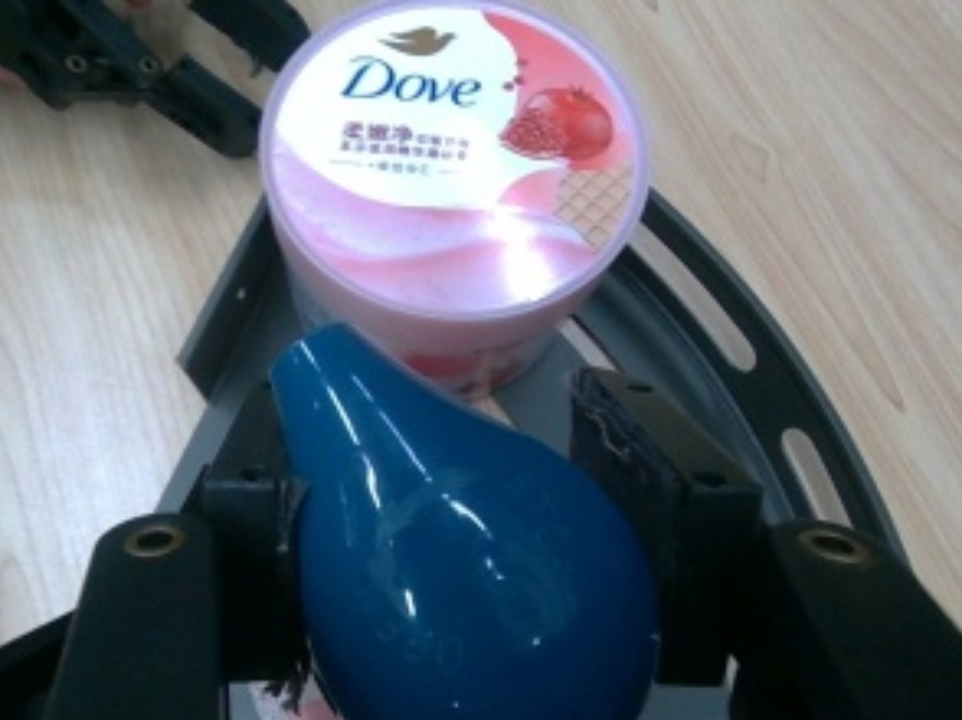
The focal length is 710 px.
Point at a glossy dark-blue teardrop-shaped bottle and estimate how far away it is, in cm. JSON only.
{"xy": [482, 613], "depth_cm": 6.9}
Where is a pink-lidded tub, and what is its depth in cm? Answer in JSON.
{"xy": [453, 155], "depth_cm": 17.4}
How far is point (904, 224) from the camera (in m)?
0.253
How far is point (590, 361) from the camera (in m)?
0.234
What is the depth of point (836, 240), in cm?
25.1
